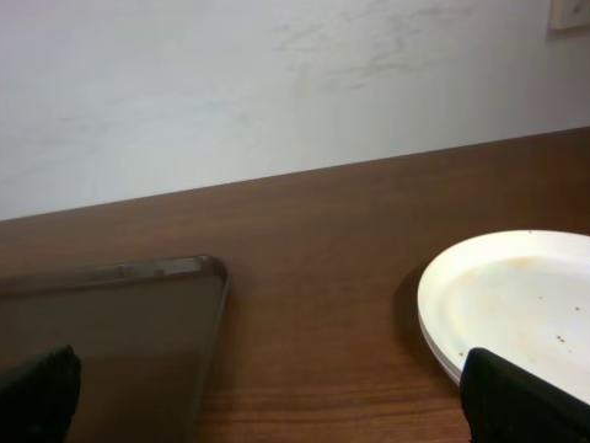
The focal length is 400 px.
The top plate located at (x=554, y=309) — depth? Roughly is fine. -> 31cm
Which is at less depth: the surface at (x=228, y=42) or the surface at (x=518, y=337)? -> the surface at (x=518, y=337)
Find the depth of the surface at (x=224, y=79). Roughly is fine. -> 56cm
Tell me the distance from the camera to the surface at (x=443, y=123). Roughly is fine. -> 60cm
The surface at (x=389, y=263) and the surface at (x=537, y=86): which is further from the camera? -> the surface at (x=537, y=86)
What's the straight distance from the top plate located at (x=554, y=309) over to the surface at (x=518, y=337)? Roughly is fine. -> 4cm
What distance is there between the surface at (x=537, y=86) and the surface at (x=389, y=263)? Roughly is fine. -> 38cm
